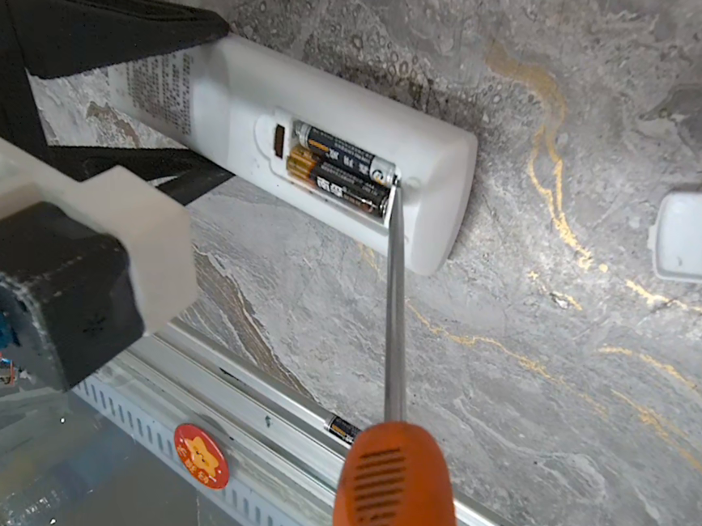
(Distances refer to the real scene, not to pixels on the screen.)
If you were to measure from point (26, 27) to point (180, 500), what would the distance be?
1.125ft

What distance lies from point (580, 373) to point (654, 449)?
3.6 centimetres

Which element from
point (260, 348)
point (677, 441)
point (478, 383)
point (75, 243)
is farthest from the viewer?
point (260, 348)

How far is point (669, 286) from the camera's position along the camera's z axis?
16.5 cm

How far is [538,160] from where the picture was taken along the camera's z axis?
0.586 ft

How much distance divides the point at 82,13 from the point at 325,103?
0.252 ft

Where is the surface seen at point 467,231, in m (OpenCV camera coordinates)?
(0.044, -0.010, 0.202)

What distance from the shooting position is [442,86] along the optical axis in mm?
191

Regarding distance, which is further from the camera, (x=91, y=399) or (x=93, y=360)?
(x=91, y=399)

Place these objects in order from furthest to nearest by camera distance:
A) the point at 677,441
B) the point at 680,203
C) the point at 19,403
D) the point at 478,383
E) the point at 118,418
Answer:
the point at 19,403 > the point at 118,418 > the point at 478,383 > the point at 677,441 > the point at 680,203

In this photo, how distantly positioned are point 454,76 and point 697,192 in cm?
8.3

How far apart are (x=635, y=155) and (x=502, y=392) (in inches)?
3.85

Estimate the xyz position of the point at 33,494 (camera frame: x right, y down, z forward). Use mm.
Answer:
(-375, 262, 645)

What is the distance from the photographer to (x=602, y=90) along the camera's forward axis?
162 millimetres

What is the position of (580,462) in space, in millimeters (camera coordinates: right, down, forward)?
(91, 74, 201)

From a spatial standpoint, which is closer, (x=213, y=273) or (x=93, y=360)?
(x=93, y=360)

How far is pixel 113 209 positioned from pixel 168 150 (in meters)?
0.116

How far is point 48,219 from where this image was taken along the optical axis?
0.136m

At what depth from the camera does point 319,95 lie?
0.656 ft

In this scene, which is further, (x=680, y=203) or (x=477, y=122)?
(x=477, y=122)

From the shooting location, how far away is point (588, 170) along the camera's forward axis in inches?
6.69

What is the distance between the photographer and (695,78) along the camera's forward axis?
0.147m

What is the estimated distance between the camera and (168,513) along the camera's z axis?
43.8 cm
